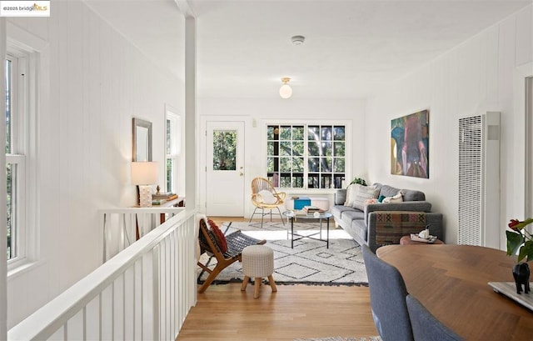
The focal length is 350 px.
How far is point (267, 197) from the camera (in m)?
6.734
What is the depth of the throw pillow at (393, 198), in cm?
448.8
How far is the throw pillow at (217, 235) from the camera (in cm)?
344.7
